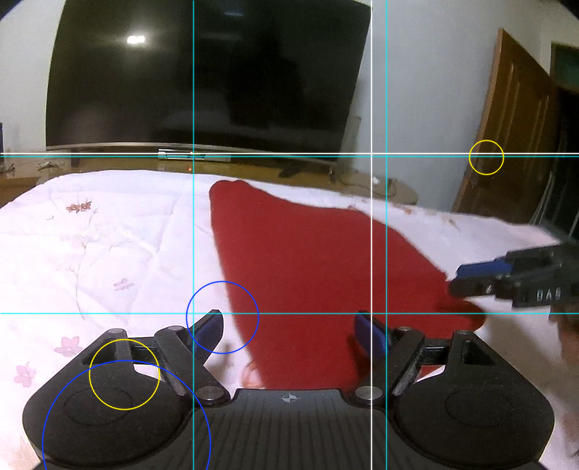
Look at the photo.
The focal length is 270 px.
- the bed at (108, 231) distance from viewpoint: 25.1 cm
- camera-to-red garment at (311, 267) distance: 24.0 cm
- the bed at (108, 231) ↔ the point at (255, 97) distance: 74.4 cm
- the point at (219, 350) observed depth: 16.4 cm
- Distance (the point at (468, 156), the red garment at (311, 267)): 168.4 cm
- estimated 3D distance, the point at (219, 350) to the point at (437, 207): 170.6 cm
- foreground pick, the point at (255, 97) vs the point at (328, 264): The point at (328, 264)
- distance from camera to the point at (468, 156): 136.6 cm
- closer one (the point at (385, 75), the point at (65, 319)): The point at (65, 319)
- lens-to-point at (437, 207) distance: 152.4 cm
